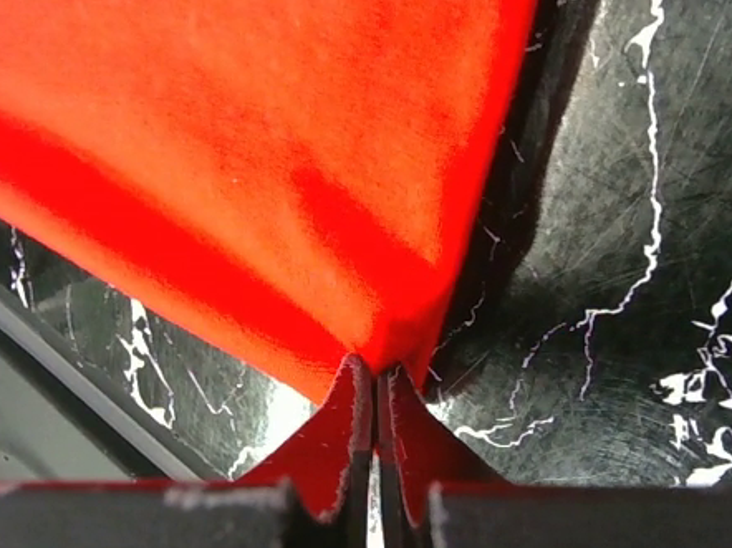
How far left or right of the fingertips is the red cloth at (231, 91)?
Left 3.5 cm.
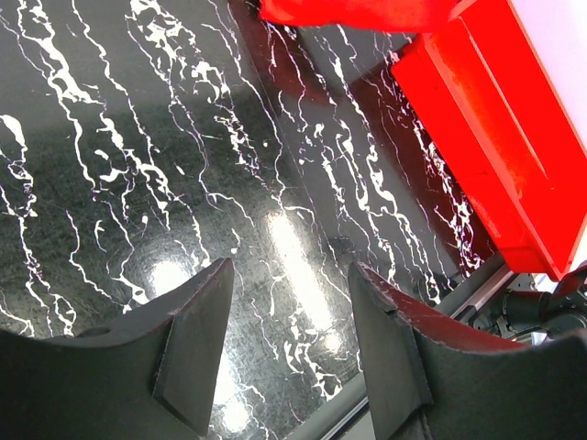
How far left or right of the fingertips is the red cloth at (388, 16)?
Right 10.1 cm.
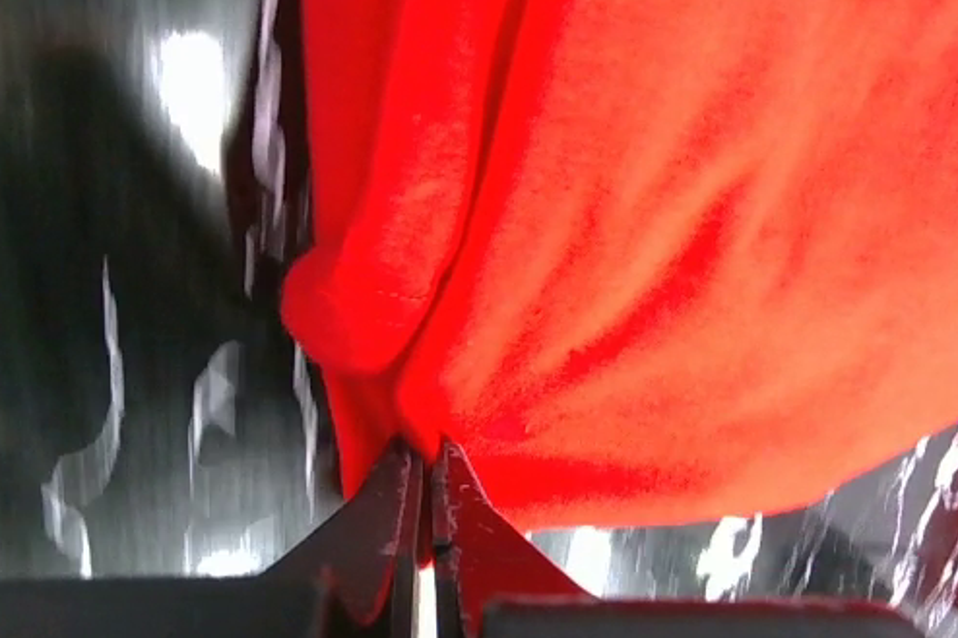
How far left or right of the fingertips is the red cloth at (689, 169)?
Right 4.8 cm.
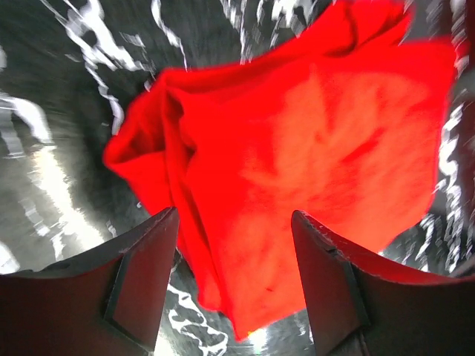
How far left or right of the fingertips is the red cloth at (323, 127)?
Right 6.2 cm.
